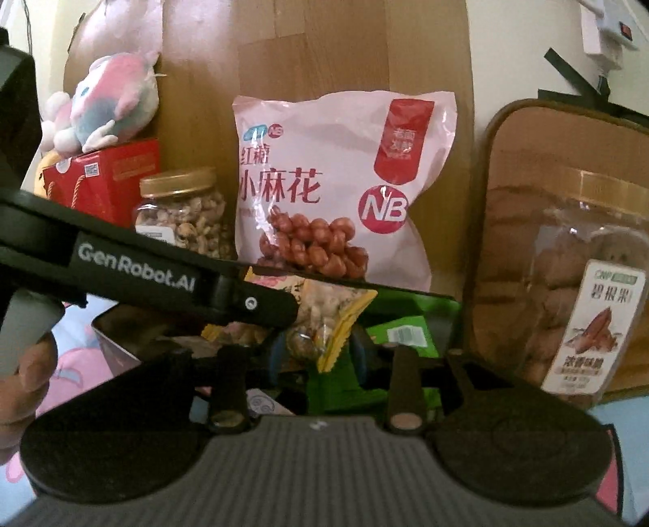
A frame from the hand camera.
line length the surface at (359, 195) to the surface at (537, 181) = 18.2 cm
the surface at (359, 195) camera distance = 24.9 cm
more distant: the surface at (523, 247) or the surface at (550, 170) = the surface at (523, 247)
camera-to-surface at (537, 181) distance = 23.2 cm
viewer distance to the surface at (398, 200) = 24.2 cm
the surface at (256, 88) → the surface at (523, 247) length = 34.3 cm
